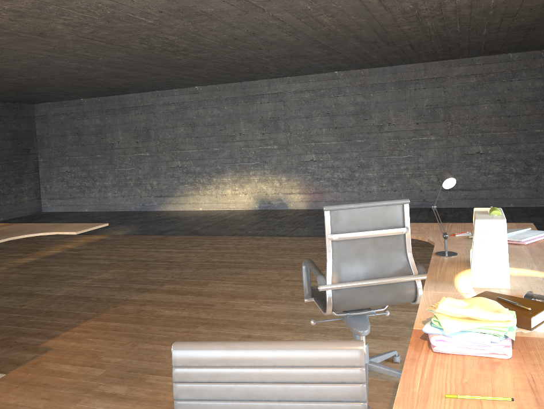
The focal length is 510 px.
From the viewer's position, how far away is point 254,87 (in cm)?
1004

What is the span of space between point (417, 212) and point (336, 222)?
6.67 meters

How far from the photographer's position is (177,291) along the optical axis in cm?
484

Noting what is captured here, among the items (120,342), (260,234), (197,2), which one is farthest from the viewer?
(260,234)

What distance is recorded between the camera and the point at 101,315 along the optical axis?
4.30 metres

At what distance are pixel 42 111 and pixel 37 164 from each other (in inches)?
49.9

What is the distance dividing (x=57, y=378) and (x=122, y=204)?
8.68 m

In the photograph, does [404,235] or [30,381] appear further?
[30,381]

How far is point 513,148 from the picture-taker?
28.0 feet

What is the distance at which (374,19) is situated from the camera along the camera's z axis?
5.11 meters

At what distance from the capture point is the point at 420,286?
8.47ft

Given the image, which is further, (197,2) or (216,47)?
(216,47)

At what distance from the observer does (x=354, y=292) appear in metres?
2.54

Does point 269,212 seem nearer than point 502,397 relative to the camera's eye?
No

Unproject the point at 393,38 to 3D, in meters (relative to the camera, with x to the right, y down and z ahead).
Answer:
(1.54, -2.09, 6.27)

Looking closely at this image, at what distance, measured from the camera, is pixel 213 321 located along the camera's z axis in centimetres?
399

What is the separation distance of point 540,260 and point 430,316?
0.91m

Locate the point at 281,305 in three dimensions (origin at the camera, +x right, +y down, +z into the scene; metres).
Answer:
(0.08, 0.81, 4.26)

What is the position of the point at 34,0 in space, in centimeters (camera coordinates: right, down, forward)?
(-181, -155, 376)

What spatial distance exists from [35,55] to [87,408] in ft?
15.1

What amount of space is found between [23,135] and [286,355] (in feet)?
40.1

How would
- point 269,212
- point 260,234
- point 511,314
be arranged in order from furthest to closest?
point 269,212 → point 260,234 → point 511,314

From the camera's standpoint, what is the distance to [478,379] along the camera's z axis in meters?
1.31
